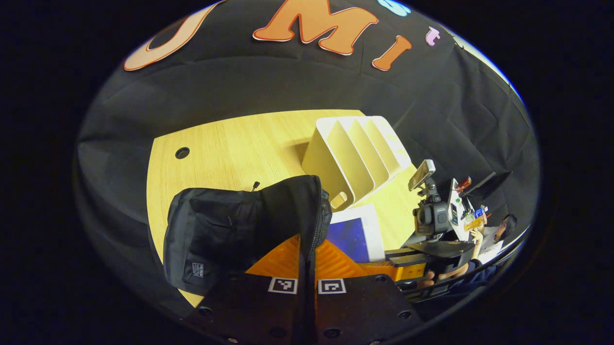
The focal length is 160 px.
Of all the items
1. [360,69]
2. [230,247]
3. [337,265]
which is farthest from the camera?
[360,69]

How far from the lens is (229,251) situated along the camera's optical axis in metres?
0.242

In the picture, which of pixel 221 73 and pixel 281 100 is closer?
pixel 221 73

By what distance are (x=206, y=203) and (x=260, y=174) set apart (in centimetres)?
20.7

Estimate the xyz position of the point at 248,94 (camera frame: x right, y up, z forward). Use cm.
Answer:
(-21.0, 32.5, 47.2)

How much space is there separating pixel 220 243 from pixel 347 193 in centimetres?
31.0

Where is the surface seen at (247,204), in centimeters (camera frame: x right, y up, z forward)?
(-12.6, -7.5, 30.3)

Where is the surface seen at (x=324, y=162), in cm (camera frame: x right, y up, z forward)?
(4.4, 2.8, 39.7)

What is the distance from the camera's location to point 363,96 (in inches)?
30.14

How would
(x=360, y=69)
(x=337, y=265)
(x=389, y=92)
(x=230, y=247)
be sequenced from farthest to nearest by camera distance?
1. (x=389, y=92)
2. (x=360, y=69)
3. (x=230, y=247)
4. (x=337, y=265)

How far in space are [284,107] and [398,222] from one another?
2.377ft

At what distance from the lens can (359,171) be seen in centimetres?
39.6

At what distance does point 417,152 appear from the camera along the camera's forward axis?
966mm

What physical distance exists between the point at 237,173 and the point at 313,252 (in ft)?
1.298

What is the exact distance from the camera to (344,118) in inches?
16.23

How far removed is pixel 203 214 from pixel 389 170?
56.6cm

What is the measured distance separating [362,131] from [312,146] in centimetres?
15.9

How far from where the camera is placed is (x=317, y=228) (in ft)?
0.403

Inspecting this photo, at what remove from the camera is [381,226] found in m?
0.471

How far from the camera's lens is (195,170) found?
39.1cm

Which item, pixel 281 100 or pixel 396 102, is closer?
pixel 281 100

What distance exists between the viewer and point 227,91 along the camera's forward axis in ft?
1.344

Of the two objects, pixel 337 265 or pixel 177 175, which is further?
pixel 177 175
